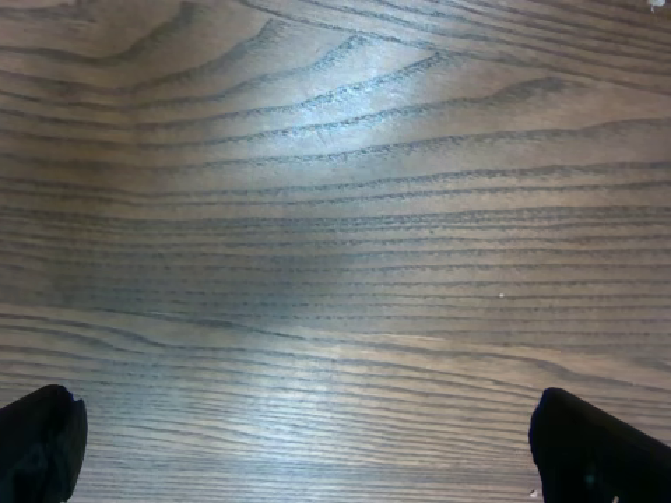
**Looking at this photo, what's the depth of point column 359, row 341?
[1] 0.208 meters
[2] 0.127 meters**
1

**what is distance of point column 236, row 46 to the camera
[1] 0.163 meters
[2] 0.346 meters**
1

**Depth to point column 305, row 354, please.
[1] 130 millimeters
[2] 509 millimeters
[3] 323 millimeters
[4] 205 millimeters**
4

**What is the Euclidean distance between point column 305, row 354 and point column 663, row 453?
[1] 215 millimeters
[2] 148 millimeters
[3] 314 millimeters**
2

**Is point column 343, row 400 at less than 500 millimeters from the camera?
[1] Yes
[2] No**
1

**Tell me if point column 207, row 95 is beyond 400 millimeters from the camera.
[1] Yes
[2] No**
2

